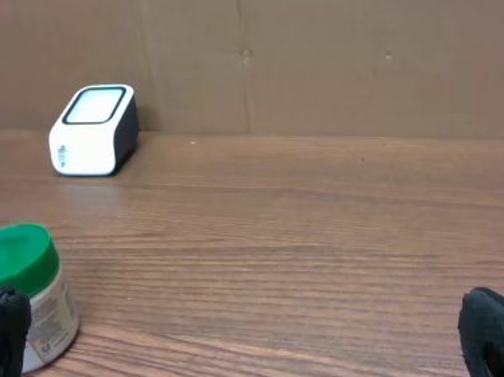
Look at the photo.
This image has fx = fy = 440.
Should a person facing the camera turn left to look at the green-lidded jar @ (x=10, y=258)?
No.
If the robot turns its camera a little to the right, does the green-lidded jar @ (x=10, y=258) move toward the middle of the view?
No.
With pixel rows counted downward from the top edge, which has the larger row number, the white barcode scanner @ (x=93, y=132) or the green-lidded jar @ (x=10, y=258)?
The green-lidded jar.
